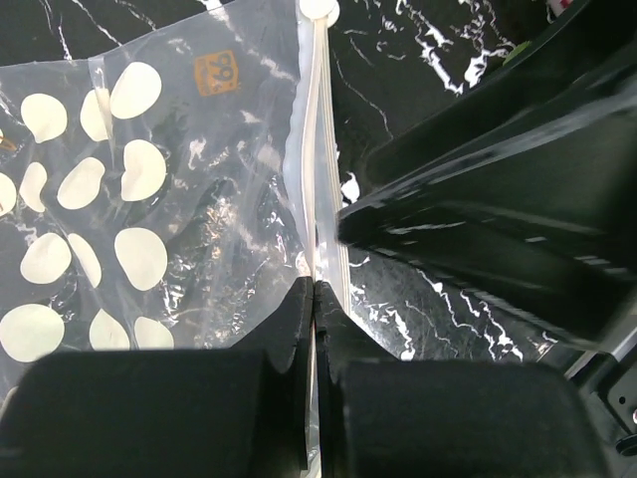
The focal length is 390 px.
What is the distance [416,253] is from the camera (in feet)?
0.395

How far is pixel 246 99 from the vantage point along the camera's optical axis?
0.265m

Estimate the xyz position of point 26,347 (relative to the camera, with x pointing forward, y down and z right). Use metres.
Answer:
(0.243, 0.066, -0.186)

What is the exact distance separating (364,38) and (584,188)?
0.234 meters

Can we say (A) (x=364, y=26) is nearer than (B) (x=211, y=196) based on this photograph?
No

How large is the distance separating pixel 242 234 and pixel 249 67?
0.115 metres

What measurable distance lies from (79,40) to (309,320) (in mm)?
258

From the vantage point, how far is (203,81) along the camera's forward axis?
10.25 inches

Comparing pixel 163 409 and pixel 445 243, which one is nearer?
pixel 163 409

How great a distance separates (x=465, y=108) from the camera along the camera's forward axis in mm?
146

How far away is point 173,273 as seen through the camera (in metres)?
0.257

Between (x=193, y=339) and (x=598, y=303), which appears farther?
(x=193, y=339)

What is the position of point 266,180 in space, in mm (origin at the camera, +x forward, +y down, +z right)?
(265, -42, -37)

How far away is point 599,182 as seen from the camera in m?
0.092

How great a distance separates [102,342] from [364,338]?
22.1 cm

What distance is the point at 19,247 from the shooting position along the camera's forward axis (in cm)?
24.2

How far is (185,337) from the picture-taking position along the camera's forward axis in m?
0.257

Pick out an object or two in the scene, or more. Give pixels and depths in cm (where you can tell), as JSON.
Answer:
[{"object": "zipper", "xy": [317, 150]}, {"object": "zip-top bag", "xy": [149, 198], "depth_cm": 25.4}]
